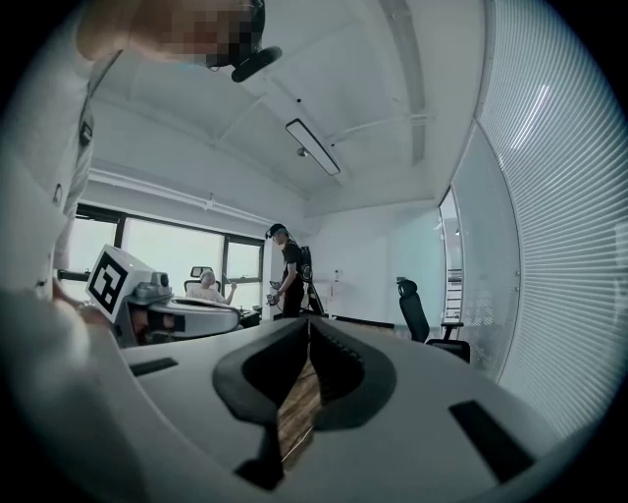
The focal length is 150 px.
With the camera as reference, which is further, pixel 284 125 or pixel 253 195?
pixel 253 195

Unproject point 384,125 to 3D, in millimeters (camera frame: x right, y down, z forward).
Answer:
(1025, -1783, 1658)

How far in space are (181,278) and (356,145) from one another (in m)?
3.958

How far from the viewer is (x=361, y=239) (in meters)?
3.183

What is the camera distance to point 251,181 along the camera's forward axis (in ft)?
8.751

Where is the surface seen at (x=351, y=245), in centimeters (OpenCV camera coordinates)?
(87.0, -6.5, 329.8)

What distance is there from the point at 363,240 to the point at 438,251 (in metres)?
1.524

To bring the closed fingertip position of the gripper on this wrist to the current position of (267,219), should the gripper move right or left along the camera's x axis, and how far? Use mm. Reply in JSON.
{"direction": "left", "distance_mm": 825}

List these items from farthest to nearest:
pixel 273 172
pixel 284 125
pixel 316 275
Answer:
pixel 316 275 → pixel 273 172 → pixel 284 125

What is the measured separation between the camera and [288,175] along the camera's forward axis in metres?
3.320

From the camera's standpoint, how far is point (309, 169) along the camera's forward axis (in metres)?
3.147

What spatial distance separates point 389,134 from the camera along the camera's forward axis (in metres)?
2.086

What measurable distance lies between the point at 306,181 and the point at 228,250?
98.26 inches

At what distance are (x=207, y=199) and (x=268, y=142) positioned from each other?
157.1cm

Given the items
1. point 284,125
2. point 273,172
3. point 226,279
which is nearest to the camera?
point 284,125

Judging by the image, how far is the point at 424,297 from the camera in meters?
2.346

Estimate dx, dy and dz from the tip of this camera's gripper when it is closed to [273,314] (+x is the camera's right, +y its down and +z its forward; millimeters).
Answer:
(-917, 1482, 3048)

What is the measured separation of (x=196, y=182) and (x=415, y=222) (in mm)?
3921

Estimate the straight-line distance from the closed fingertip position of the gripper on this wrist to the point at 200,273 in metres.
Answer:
2.519

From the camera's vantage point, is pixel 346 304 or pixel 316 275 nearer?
pixel 346 304

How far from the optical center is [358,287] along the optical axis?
10.183 ft

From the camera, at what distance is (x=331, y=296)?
2760 mm

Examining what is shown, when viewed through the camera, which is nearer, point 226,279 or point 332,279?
point 226,279

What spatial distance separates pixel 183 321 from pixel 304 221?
405.7 centimetres

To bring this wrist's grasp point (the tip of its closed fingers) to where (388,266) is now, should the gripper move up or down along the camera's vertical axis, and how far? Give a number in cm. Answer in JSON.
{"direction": "down", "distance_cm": 32.9}

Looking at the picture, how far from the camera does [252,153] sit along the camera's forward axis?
2.498 metres

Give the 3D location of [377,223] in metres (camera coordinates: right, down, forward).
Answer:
(1.377, -0.529, 3.024)
